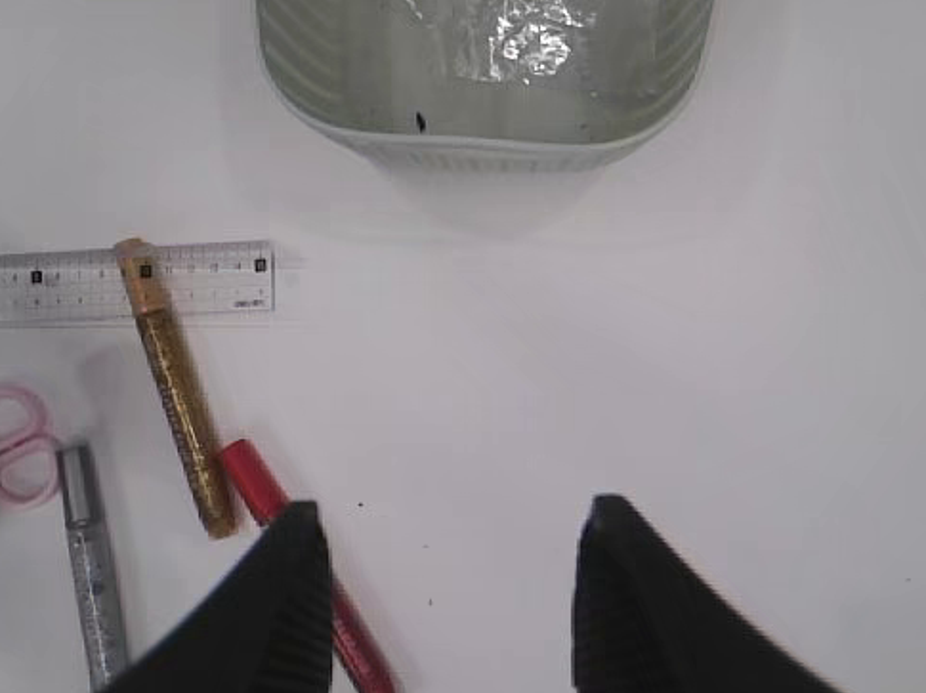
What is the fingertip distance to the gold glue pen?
Right now, the gold glue pen is 29.2 cm from the gripper tips.
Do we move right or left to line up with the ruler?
In this image, the ruler sits on the gripper's left.
